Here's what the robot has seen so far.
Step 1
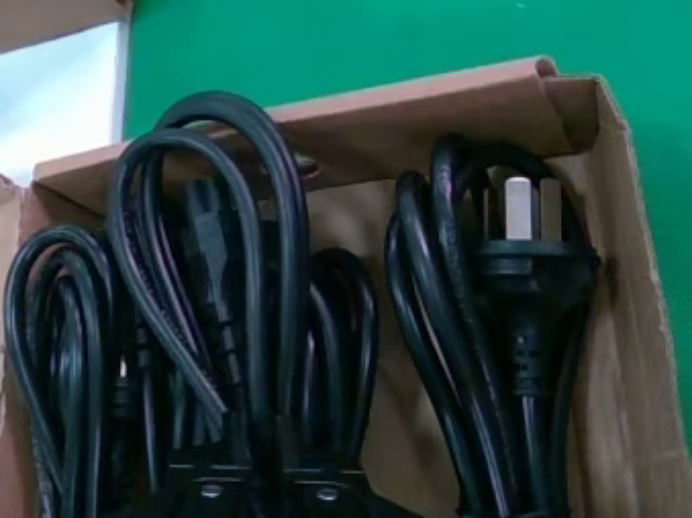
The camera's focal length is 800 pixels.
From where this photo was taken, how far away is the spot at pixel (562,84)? 21.0 cm
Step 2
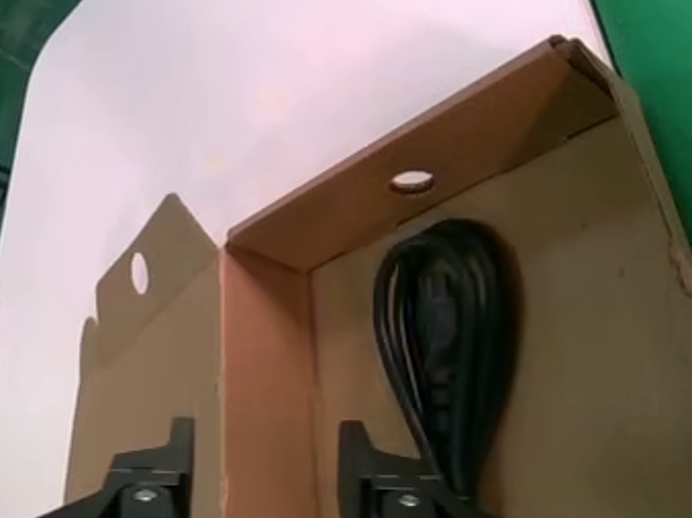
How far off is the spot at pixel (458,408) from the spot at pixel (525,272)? 5.8 cm
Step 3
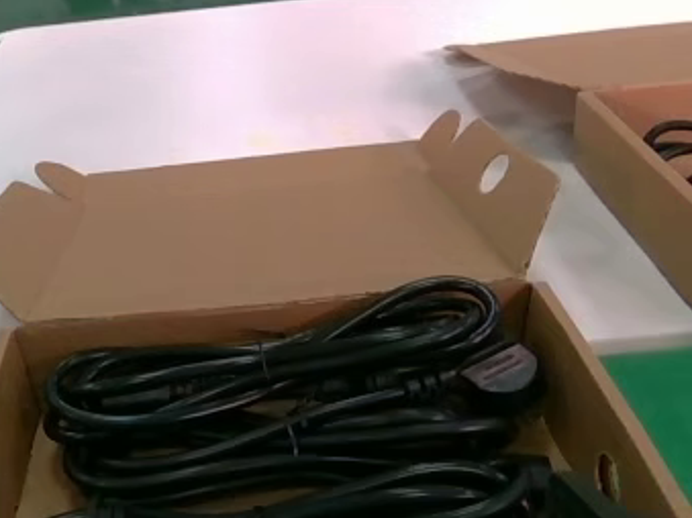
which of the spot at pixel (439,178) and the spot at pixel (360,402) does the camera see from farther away the spot at pixel (439,178)
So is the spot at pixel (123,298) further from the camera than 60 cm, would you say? no
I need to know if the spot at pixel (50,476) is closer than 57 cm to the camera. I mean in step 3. yes
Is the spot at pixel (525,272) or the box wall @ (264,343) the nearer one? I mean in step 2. the spot at pixel (525,272)
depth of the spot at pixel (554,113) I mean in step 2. 30.1 cm
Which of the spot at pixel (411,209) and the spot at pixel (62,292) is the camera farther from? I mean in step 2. the spot at pixel (62,292)
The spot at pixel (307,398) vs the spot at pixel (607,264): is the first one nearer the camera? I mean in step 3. yes
